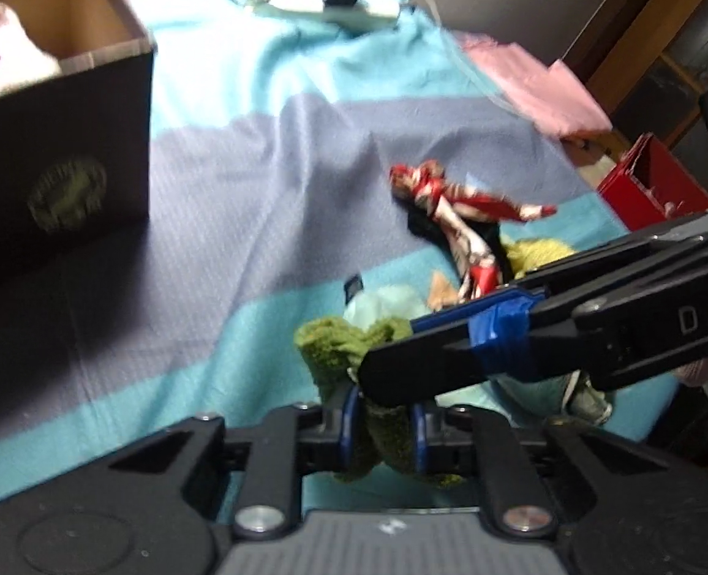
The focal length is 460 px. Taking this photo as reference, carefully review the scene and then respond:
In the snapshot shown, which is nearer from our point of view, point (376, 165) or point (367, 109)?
point (376, 165)

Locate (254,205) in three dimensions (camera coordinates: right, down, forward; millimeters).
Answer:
(-63, -51, 278)

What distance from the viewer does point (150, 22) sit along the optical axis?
348mm

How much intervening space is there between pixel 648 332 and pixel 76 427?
216mm

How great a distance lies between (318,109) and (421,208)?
11.2cm

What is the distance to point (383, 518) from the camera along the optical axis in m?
0.059

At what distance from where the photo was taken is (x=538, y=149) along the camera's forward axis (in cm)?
44.3

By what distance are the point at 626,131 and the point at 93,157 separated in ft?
5.391

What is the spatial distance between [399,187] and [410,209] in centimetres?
1.9

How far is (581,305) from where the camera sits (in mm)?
87

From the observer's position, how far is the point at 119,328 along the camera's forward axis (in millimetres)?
206

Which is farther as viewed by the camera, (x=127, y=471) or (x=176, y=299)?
(x=176, y=299)

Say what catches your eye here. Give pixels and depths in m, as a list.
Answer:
- green knitted cloth [336,349]: 0.150 m

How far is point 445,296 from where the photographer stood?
28.9cm

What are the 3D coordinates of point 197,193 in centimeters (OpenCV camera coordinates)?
(-9.8, -5.7, 26.8)

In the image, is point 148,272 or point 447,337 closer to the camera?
point 447,337

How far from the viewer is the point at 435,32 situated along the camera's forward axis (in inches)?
20.73

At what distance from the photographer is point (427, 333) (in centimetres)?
11.9
